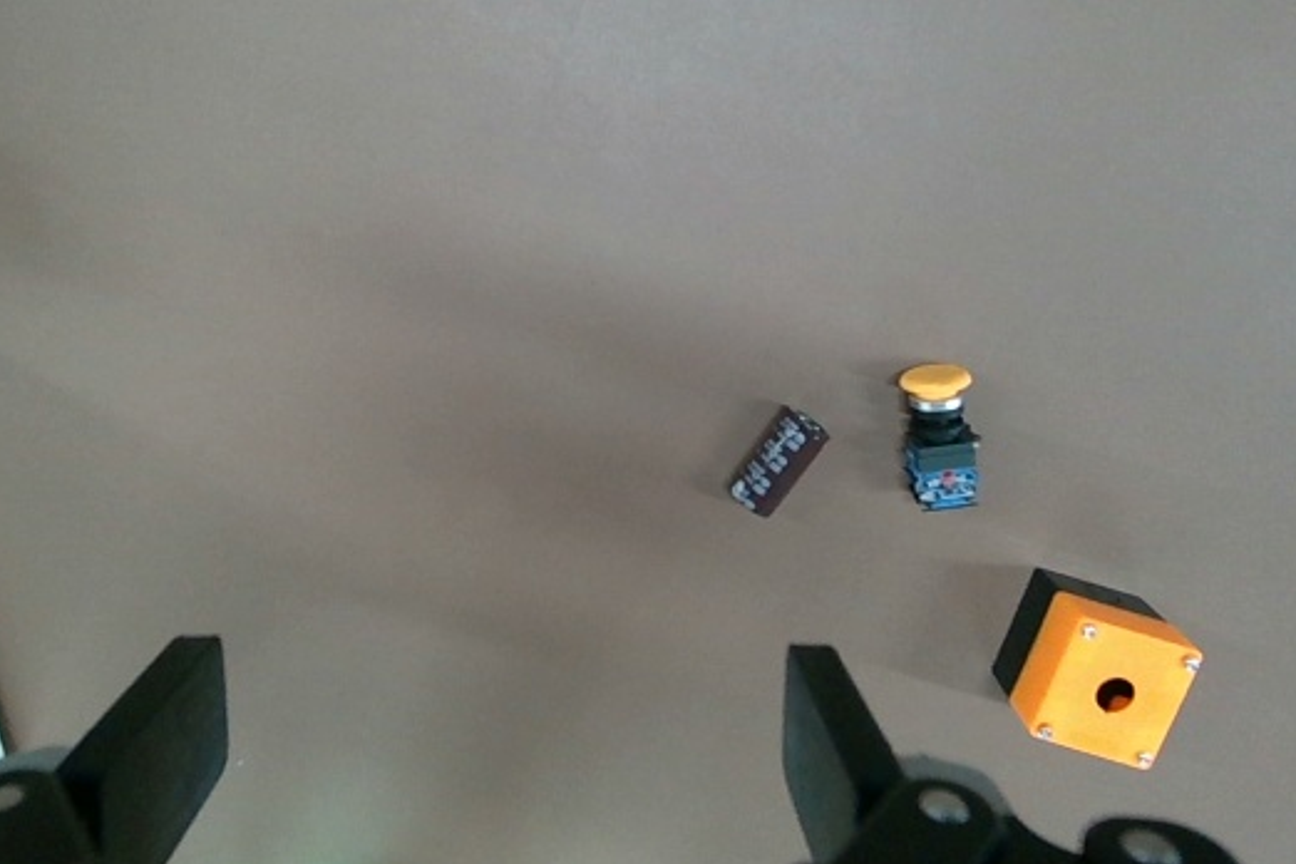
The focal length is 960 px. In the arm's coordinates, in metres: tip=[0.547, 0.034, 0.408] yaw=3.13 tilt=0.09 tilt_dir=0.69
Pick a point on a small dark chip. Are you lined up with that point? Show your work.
Small dark chip: at (788, 445)
Spot straight below the gripper: (597, 301)
Gap right in the picture: about 0.110 m
Gap up in the picture: about -0.080 m
Picture right, in the arm's axes = (cos(yaw), sin(yaw)) = (cos(3.13), sin(3.13)) = (-1.000, 0.012)
Picture up, in the arm's axes = (-sin(yaw), cos(yaw)) = (-0.012, -1.000)
Move = gap right * picture right + gap up * picture up = 0.110 * (-1.000, 0.012) + (-0.080) * (-0.012, -1.000) = (-0.109, 0.081) m
Target = tip + move = (0.547, 0.034) + (-0.109, 0.081) = (0.438, 0.115) m
Length of the move = sqrt((-0.109)^2 + 0.081^2) = 0.136 m
Lined up (within 0.02 m)? 0.136 >= 0.02, so no
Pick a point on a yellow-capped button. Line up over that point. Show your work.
Yellow-capped button: at (932, 383)
Spot straight below the gripper: (597, 301)
Gap right in the picture: about 0.189 m
Gap up in the picture: about -0.043 m
Picture right, in the arm's axes = (cos(yaw), sin(yaw)) = (cos(3.13), sin(3.13)) = (-1.000, 0.012)
Picture up, in the arm's axes = (-sin(yaw), cos(yaw)) = (-0.012, -1.000)
Move = gap right * picture right + gap up * picture up = 0.189 * (-1.000, 0.012) + (-0.043) * (-0.012, -1.000) = (-0.188, 0.045) m
Target = tip + move = (0.547, 0.034) + (-0.188, 0.045) = (0.359, 0.079) m
Length of the move = sqrt((-0.188)^2 + 0.045^2) = 0.193 m
Lined up before the move (within 0.02 m)? 0.193 >= 0.02, so no
